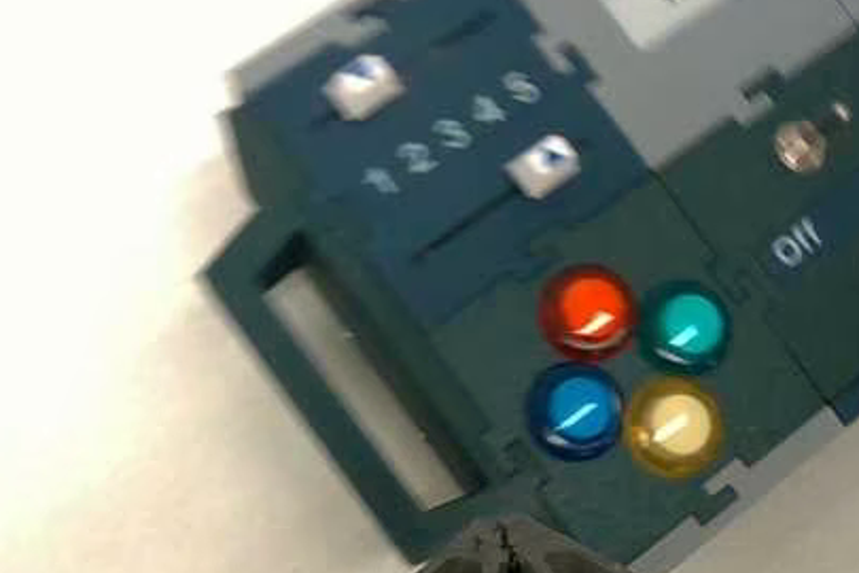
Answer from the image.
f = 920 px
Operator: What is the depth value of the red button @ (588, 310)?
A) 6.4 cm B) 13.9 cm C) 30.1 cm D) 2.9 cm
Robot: C
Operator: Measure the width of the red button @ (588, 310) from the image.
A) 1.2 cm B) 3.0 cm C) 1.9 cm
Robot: B
